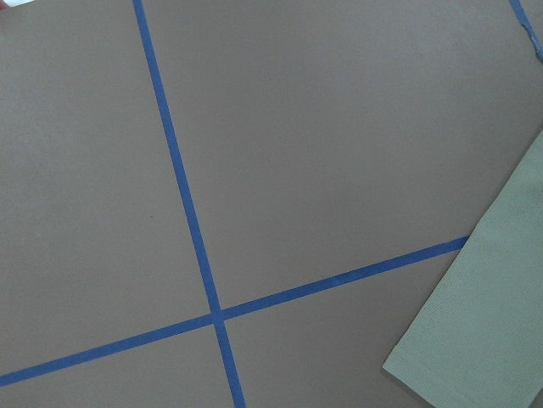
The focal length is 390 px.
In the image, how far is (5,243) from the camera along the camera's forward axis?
39.9cm

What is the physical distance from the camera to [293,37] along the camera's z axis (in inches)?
16.95

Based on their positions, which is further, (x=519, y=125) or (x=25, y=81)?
(x=25, y=81)

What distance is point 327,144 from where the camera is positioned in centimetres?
40.7

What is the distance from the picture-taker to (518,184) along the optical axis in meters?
0.390

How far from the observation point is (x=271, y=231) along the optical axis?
0.392m

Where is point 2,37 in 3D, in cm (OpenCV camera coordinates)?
(-30.6, -19.1, 44.3)

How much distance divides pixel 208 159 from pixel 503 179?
29.8 centimetres

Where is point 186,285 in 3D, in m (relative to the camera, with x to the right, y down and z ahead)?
(-0.084, 0.077, 0.385)

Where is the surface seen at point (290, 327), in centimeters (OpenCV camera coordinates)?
(1.8, 11.5, 37.4)

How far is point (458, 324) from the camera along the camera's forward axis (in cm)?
36.9

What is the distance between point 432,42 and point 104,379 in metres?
0.476

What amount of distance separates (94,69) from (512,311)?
1.612 feet

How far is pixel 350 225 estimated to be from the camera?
39.0 centimetres

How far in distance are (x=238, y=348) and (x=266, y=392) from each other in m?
0.047

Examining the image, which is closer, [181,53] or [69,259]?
[69,259]

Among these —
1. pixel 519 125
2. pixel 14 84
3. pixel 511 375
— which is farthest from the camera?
pixel 14 84

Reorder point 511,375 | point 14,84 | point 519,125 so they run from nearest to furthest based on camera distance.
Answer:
point 511,375, point 519,125, point 14,84

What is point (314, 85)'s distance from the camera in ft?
1.376

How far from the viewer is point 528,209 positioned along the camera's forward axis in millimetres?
386

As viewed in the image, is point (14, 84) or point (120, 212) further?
point (14, 84)

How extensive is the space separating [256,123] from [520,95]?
0.906 ft

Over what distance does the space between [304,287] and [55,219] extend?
261mm
